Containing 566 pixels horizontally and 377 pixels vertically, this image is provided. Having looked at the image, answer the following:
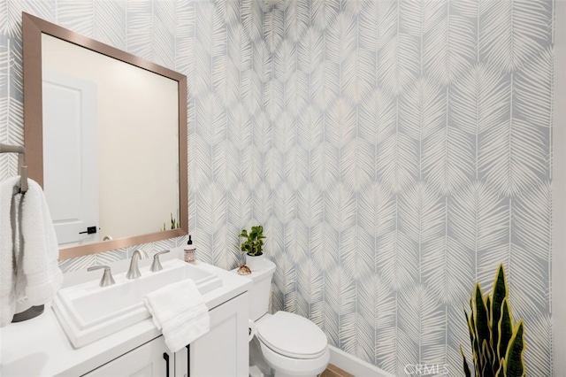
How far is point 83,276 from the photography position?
3.72 feet

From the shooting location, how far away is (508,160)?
3.95 ft

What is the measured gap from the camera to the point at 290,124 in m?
1.91

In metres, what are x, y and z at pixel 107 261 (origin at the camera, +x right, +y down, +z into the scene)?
(-0.81, 0.34, 1.21)

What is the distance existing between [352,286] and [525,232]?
0.92 metres

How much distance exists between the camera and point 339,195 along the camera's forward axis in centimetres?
171

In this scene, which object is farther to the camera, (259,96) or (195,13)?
(259,96)

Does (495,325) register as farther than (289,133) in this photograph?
No

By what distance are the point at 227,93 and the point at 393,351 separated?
190 cm

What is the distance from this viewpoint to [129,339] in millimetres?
808

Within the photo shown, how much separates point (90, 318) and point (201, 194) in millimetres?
794

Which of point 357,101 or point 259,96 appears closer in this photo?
point 357,101

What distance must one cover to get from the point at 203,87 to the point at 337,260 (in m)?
1.38

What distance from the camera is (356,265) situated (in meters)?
1.65

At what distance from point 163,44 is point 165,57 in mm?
65

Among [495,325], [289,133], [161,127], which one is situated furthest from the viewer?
[289,133]

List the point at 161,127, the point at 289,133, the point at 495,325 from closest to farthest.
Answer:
the point at 495,325 → the point at 161,127 → the point at 289,133

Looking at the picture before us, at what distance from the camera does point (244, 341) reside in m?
1.24

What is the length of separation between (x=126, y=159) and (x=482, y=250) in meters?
1.80

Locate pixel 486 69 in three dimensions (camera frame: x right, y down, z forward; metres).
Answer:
(0.97, -0.57, 1.25)

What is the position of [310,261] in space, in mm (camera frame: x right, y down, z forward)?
(195, 511, 1839)

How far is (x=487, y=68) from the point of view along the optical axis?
1246 millimetres

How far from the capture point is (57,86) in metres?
1.07
